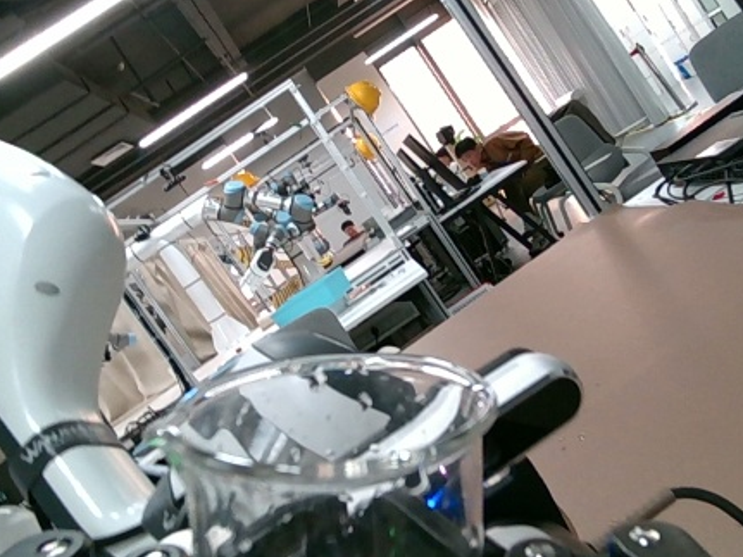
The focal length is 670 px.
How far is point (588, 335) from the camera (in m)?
0.850
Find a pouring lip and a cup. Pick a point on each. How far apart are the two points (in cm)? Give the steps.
Pouring lip: at (181, 442), depth ≈ 11.0 cm
Cup: at (330, 468), depth ≈ 10.2 cm
Gap across the image ≈ 2.5 cm
Depth gap = 11.0 − 10.2 = 0.8 cm
Total distance = √(gap across the image² + depth gap²) = √(2.5² + 0.8²) = 2.6 cm
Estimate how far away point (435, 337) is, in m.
1.331
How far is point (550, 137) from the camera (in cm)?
141.1
